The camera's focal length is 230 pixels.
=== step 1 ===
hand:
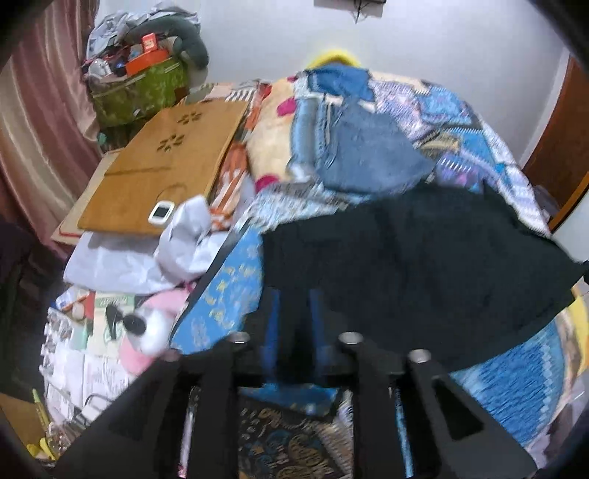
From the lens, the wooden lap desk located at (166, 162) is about 42.2 centimeters away.
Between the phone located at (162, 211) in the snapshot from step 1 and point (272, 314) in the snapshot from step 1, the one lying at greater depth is the phone located at (162, 211) in the snapshot from step 1.
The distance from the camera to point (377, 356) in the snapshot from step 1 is 6.8 centimeters.
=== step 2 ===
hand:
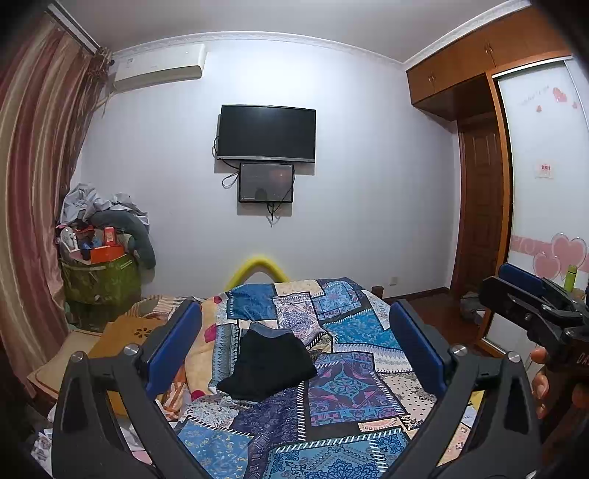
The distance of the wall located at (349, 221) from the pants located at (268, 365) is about 145.7 centimeters.
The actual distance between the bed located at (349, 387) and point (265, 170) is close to 142.7 centimeters.
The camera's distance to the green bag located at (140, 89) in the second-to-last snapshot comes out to 81.8 centimeters.
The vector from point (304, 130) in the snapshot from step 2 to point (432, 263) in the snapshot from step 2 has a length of 184.4 centimeters.
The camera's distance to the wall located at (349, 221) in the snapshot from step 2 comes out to 181.6 centimeters.
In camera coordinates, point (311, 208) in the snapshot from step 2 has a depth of 173.3 centimeters.
